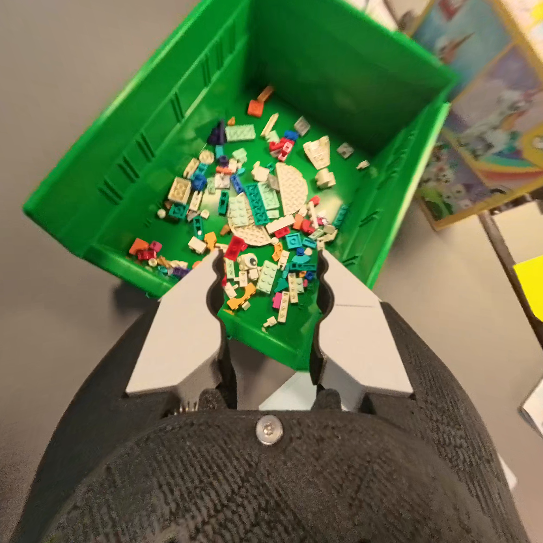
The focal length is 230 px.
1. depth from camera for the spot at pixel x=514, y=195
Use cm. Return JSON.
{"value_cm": 21}
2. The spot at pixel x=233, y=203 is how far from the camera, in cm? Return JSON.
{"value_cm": 25}
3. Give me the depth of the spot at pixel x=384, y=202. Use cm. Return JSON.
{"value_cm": 20}
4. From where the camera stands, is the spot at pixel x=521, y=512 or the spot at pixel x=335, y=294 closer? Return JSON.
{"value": "spot at pixel x=335, y=294"}
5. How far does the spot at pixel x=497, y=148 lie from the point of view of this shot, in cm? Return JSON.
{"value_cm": 20}
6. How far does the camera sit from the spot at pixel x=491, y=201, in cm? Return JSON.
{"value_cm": 23}
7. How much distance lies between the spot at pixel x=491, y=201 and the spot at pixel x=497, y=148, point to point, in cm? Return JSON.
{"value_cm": 5}
